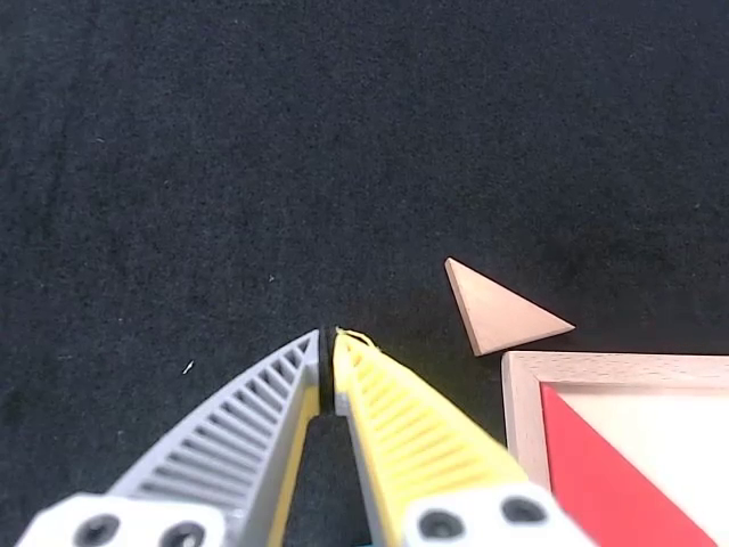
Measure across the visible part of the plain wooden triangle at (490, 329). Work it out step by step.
Actual size ~ 2.5 cm
Edges: (476, 355), (511, 292)
Apparent size = sqrt((511 - 476)**2 + (355 - 292)**2) = 72 px
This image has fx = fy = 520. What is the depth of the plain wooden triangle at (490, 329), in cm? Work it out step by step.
Depth = focal length * actual size / apparent size = 520 * 2.5 / 72 = 18.1 cm
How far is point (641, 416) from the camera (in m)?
0.17
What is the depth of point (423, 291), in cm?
18.2
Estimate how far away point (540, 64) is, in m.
0.22
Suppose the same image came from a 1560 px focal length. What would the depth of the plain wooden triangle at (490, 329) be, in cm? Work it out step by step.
Depth = focal length * actual size / apparent size = 1560 * 2.5 / 72 = 54.2 cm
